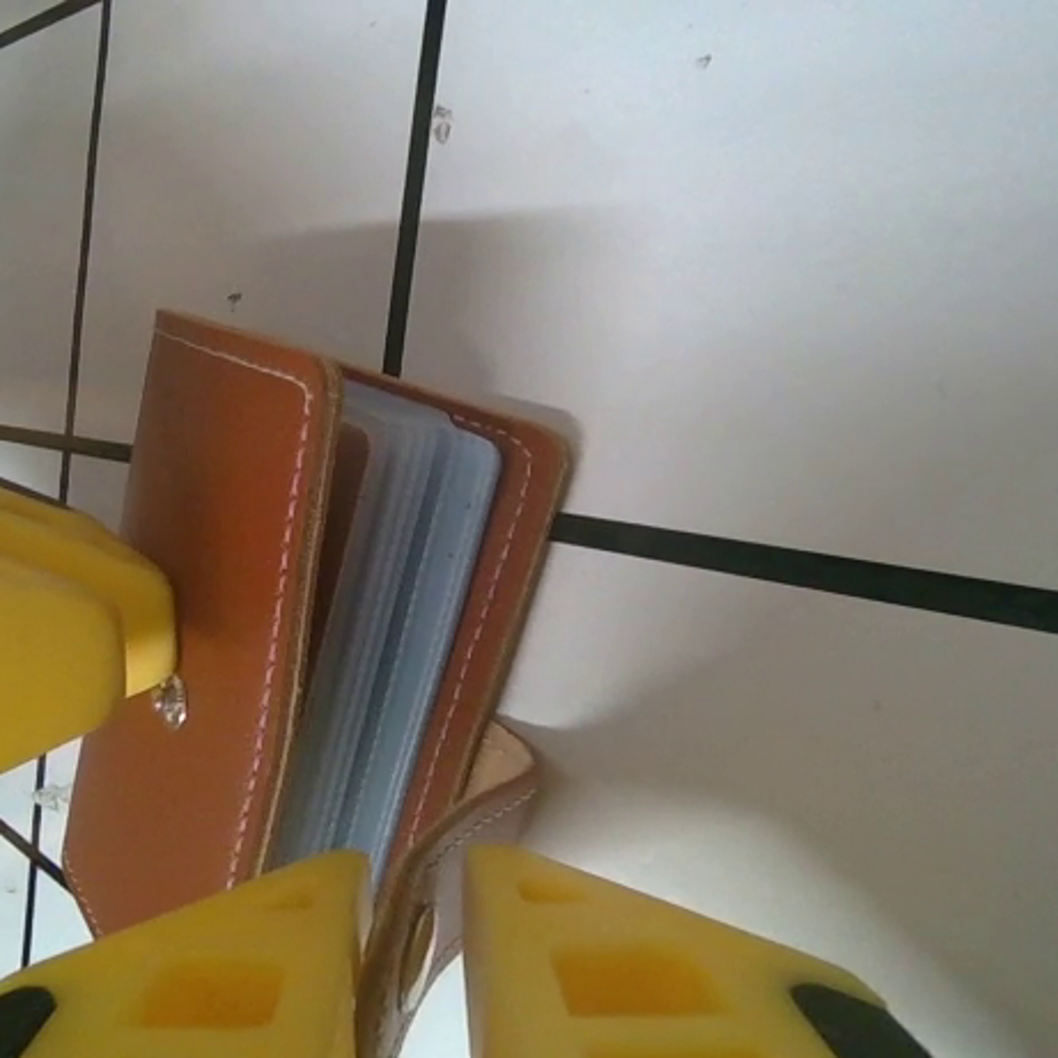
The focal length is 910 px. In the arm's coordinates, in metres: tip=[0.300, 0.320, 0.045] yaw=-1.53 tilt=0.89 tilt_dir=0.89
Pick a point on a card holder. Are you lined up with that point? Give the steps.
Card holder: at (239, 437)
Going straight down, the gripper lands at: (589, 837)
Error right in the picture ≈ -0.026 m
Error up in the picture ≈ 0.052 m
Picture right, in the arm's axes = (cos(yaw), sin(yaw)) = (cos(-1.53), sin(-1.53)) = (0.041, -0.999)
Picture up, in the arm's axes = (-sin(yaw), cos(yaw)) = (0.999, 0.041)
Move = error right × picture right + error up × picture up = -0.026 × (0.041, -0.999) + 0.052 × (0.999, 0.041) = (0.051, 0.028) m
Target = tip + move = (0.300, 0.320) + (0.051, 0.028) = (0.351, 0.348) m
Length of the move = √(0.051² + 0.028²) = 0.058 m
Lined up (within 0.02 m)? 0.058 ≥ 0.02, so no
